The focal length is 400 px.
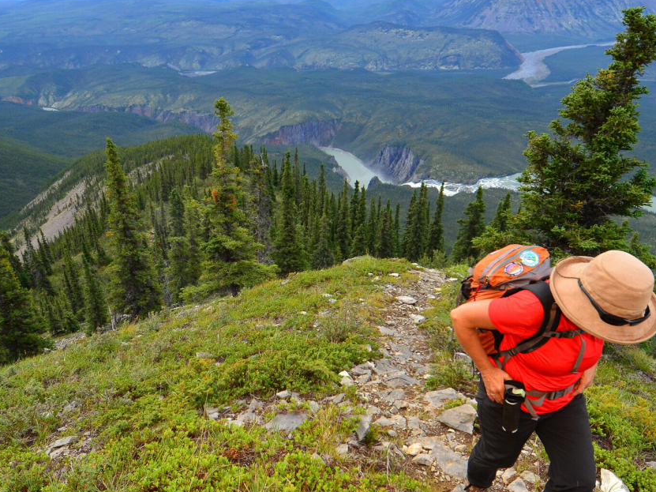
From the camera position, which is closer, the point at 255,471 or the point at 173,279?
the point at 255,471

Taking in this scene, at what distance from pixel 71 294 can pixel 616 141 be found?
67.8 meters

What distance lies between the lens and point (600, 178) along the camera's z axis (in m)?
12.1

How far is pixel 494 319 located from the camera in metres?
3.44

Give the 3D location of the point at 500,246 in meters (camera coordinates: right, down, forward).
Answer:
(6.18, 0.08, 14.85)

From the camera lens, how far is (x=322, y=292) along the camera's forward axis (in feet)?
41.9

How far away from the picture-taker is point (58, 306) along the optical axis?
180 ft

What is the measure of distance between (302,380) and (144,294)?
23.7m

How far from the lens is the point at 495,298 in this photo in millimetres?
3582

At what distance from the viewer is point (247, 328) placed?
996cm

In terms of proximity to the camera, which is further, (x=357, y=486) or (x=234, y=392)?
(x=234, y=392)

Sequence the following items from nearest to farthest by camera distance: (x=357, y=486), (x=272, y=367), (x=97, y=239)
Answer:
1. (x=357, y=486)
2. (x=272, y=367)
3. (x=97, y=239)

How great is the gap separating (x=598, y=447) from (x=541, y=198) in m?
9.64

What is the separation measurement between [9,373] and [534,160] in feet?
52.6

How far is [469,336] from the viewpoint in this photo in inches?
142

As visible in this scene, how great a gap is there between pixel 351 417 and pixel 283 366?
1.94 metres

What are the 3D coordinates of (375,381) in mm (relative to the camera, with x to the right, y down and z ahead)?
(856, 2538, 7281)

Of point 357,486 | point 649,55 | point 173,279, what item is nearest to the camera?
point 357,486

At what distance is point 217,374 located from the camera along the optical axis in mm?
7073

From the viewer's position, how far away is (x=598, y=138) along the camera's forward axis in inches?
494

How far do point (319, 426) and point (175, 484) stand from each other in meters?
2.02

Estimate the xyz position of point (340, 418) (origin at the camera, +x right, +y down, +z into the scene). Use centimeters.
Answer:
(17, 257, 576)
